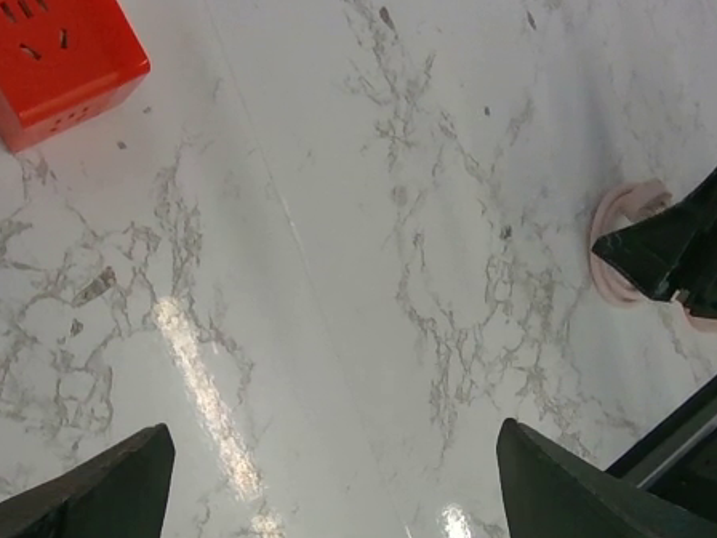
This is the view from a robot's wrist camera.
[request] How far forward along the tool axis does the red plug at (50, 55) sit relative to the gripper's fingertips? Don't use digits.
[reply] one hundred fifty-eight millimetres
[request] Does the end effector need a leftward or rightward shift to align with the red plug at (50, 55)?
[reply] left
